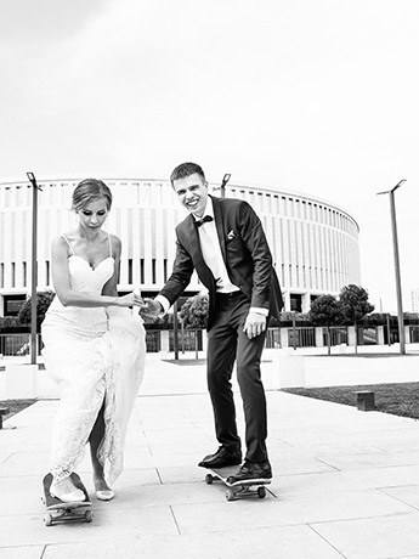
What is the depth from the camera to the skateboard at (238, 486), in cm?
353.5
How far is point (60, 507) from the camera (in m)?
3.164
